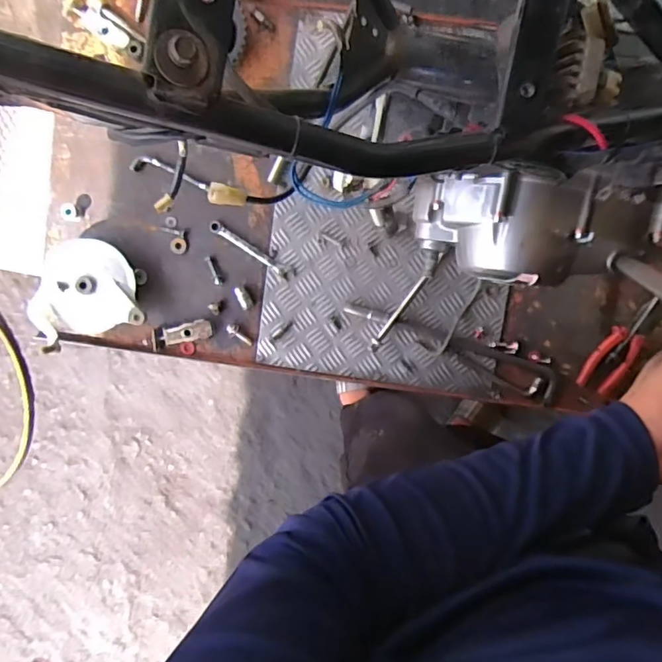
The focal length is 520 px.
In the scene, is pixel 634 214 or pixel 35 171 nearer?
pixel 634 214

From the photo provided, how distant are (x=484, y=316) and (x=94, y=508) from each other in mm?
1120

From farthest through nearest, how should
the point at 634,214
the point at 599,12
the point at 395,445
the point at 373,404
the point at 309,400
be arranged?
the point at 309,400 > the point at 373,404 > the point at 395,445 > the point at 634,214 > the point at 599,12

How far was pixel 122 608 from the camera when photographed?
139.6 cm

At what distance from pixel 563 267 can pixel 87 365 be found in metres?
1.19

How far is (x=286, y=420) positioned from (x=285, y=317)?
54.0 cm

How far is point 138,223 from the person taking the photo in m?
0.88

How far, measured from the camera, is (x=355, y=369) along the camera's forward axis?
0.89 m

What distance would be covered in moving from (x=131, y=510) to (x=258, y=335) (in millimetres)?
768

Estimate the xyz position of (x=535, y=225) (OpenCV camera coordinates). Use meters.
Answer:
(0.192, -0.099, 0.491)

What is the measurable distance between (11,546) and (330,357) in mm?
1117

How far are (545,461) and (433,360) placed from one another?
52.0 cm

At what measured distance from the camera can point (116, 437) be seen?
4.464ft

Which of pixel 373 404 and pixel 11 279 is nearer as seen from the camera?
pixel 373 404

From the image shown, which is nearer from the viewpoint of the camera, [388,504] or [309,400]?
[388,504]

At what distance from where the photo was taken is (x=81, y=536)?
138.4 cm

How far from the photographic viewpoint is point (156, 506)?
4.503 feet

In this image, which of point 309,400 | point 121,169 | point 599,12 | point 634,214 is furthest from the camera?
point 309,400

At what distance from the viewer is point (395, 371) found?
0.88 m

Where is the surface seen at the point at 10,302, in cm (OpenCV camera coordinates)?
(-82.8, -7.3, 135.2)

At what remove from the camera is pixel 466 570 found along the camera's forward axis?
0.33 meters

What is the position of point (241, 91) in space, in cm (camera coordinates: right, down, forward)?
(-5.2, -13.8, 30.1)

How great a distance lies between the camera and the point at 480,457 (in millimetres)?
370
